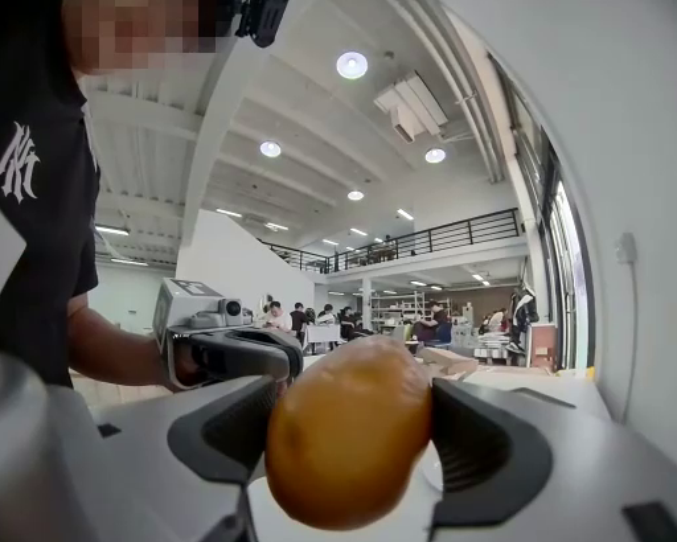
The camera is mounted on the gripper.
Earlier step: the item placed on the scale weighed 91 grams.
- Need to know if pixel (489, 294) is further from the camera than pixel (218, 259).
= yes
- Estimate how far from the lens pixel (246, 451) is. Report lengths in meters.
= 0.07
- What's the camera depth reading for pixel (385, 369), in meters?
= 0.09
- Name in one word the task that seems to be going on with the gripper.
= grasping
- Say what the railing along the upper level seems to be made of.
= black metal
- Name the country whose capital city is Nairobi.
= Kenya
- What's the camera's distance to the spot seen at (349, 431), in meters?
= 0.07
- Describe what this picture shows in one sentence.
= A gripper holds a rounded orange-brown object in a large white room, with a person in a black shirt close by on the left and other people in the background.
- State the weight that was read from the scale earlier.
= 91 grams
